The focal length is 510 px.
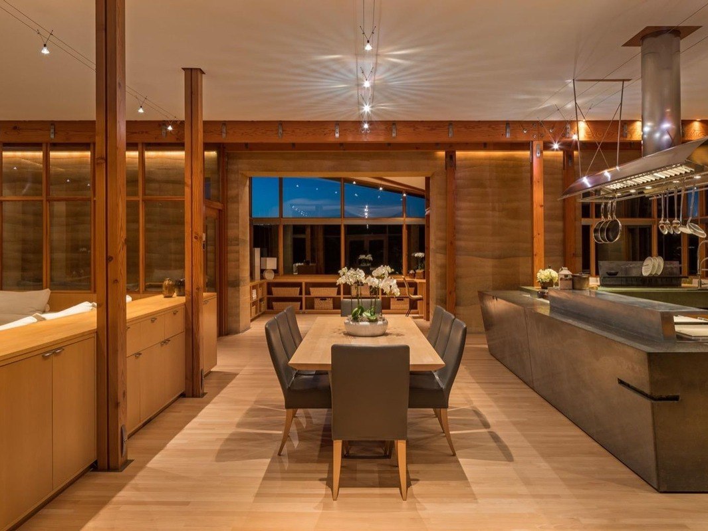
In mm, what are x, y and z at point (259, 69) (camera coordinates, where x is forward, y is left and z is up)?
(4976, 925, 1921)

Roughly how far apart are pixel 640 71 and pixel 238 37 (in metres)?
3.81

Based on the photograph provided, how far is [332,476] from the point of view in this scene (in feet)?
10.1

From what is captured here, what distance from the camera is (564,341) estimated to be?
13.5 feet

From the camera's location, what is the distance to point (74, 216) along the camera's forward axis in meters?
7.52

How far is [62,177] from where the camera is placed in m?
7.53

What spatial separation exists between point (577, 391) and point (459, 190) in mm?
5027

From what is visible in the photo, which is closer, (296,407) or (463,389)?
(296,407)

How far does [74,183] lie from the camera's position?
7.54m

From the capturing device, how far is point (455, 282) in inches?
333

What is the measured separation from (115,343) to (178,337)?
1.56 meters

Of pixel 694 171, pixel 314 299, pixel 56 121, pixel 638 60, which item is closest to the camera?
pixel 694 171

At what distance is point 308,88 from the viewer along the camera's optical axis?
5619mm

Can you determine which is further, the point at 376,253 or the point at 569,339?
the point at 376,253

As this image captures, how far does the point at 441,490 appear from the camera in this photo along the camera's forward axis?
2.95m

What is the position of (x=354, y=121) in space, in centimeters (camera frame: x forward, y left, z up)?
(721, -1, 205)

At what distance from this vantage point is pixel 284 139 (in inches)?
286

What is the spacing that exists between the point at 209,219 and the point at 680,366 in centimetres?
660

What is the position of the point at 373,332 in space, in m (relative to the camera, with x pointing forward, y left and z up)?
(3.83, -0.15, -0.51)

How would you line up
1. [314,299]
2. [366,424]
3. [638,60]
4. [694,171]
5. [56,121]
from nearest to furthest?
[366,424], [694,171], [638,60], [56,121], [314,299]

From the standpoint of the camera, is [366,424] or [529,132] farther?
[529,132]

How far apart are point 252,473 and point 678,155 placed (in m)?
3.38

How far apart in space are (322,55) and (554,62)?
221cm
